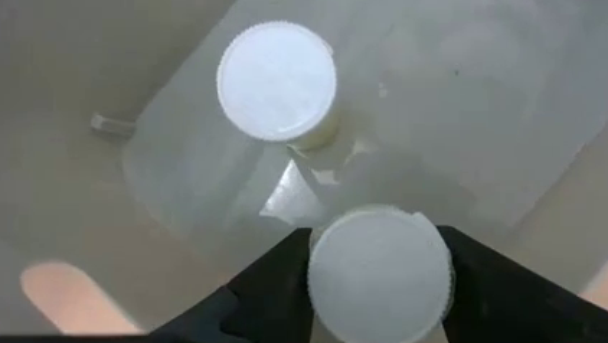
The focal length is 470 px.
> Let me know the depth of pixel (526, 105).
148 mm.
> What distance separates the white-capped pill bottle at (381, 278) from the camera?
90 mm.
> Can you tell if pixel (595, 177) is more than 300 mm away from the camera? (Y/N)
N.
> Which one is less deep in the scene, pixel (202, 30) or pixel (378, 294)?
Pixel (378, 294).
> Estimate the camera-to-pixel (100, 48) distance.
130 mm.
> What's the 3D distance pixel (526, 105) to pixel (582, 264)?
63 mm.
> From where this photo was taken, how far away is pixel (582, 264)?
103 mm.
